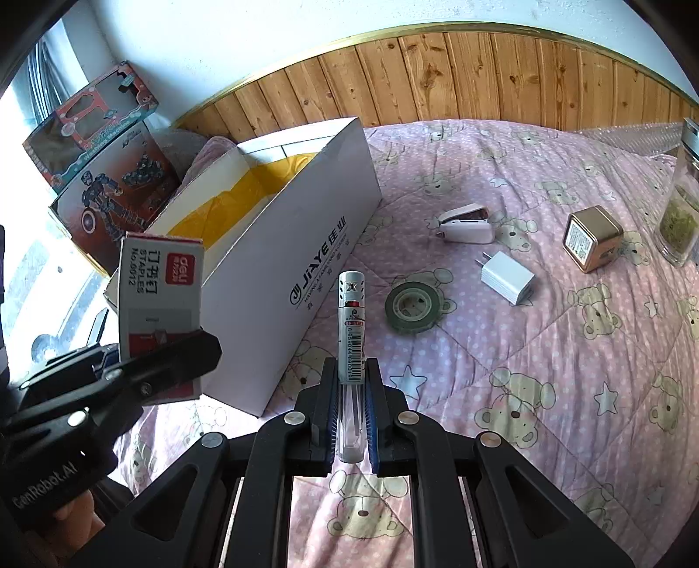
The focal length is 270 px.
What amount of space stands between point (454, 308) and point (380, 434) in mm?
172

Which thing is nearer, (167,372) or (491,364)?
(167,372)

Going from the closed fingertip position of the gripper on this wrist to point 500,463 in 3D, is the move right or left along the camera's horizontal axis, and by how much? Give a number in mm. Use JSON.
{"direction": "right", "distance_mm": 40}

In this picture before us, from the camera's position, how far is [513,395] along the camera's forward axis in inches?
6.39

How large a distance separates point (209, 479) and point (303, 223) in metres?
0.195

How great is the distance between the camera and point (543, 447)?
13.0 centimetres

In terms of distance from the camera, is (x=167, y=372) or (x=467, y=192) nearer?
(x=167, y=372)

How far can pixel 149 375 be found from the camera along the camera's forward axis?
7.6cm

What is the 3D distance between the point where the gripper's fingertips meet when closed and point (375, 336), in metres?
0.102

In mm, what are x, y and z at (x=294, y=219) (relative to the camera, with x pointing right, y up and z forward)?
(-43, 60, 202)

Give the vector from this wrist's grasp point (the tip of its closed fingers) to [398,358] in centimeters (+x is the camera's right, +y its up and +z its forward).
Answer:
(3.8, -1.4, 8.2)

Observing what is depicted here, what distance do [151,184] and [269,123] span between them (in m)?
0.466

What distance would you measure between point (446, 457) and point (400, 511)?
0.131 metres

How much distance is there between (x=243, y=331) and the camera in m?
0.178

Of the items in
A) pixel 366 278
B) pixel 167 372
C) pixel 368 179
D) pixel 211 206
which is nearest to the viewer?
pixel 167 372

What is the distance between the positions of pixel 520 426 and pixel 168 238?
0.235m

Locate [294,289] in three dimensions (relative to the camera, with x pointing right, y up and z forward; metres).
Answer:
(-0.046, 0.006, 0.222)

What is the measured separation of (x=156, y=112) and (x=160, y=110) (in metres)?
0.032

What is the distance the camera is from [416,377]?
0.647 ft

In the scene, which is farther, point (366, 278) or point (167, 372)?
point (366, 278)

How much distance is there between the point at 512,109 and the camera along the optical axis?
0.370 m

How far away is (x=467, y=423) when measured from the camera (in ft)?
0.537

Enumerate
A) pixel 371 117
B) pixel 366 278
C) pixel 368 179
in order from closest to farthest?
pixel 366 278 < pixel 368 179 < pixel 371 117

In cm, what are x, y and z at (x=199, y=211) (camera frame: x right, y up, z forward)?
(-21.9, 12.5, 33.6)

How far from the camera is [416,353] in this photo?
8.21 inches

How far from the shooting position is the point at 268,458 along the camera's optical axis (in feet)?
0.199

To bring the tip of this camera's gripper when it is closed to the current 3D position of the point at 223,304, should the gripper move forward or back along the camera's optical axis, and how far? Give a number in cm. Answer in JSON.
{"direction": "forward", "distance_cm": 3.0}
